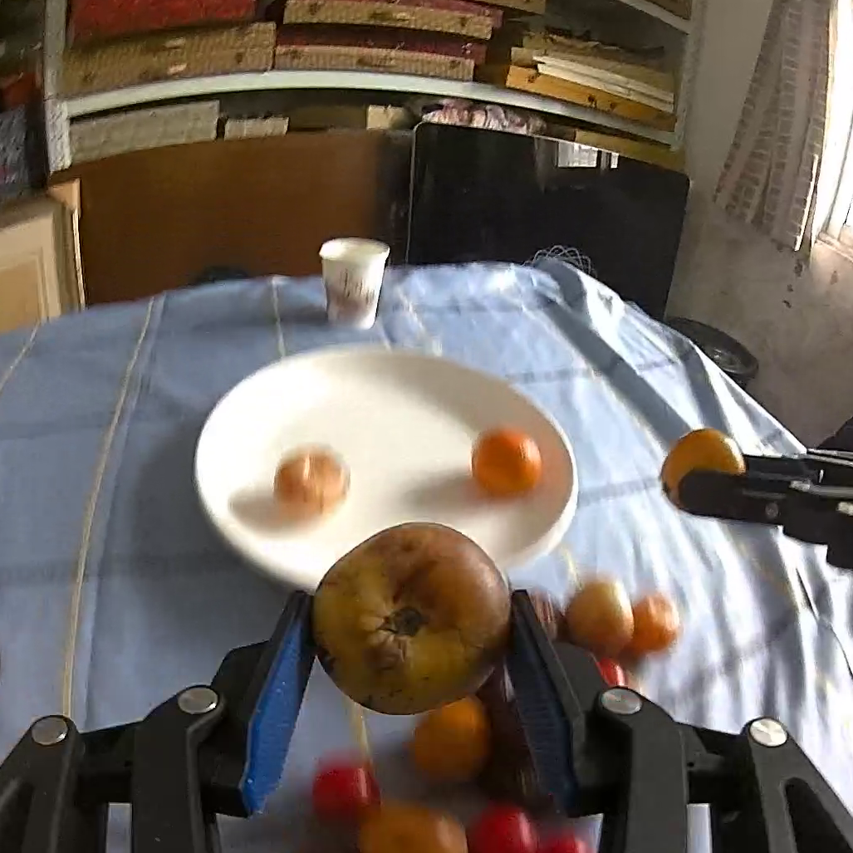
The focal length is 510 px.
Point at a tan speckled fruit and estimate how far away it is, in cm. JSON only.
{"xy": [413, 607], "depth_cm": 10.5}
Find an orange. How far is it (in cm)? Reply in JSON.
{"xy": [505, 461], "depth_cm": 32.6}
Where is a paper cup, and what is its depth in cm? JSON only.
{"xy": [353, 262], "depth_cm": 48.5}
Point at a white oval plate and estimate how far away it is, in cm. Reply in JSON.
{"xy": [404, 420], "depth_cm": 40.9}
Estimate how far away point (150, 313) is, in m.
0.54
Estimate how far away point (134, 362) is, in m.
0.46
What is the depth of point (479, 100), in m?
1.16
